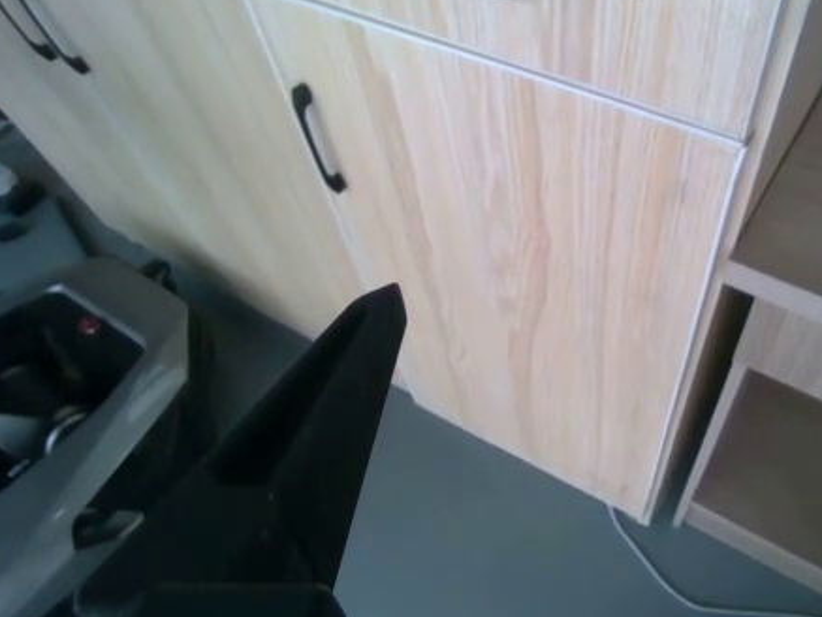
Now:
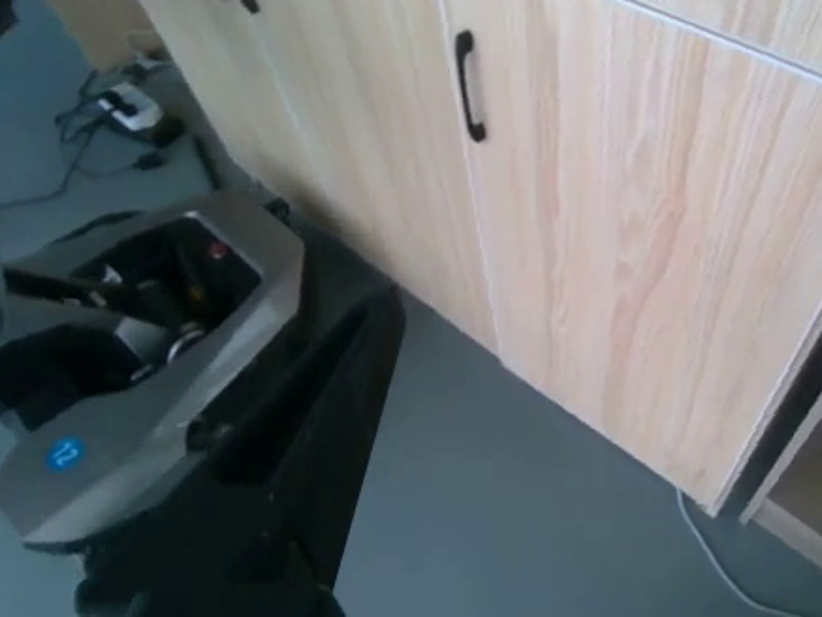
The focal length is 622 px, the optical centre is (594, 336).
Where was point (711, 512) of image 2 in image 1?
[644, 521]
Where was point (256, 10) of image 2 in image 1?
[86, 70]
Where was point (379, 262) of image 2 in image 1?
[274, 313]
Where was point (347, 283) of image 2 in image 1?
[242, 338]
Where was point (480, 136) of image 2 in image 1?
[339, 186]
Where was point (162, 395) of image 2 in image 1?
[40, 493]
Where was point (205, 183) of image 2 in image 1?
[74, 250]
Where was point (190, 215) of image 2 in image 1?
[55, 289]
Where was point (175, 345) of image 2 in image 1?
[53, 433]
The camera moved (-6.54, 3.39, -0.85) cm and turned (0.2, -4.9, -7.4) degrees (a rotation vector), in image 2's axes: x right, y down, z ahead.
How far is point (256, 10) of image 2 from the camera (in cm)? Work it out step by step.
In image 1: (86, 70)
Lens distortion: too large to triangulate
Estimated depth ≈ 81.5 cm
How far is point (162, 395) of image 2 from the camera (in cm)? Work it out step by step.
In image 1: (40, 493)
Lens distortion: too large to triangulate
Estimated depth ≈ 91.1 cm
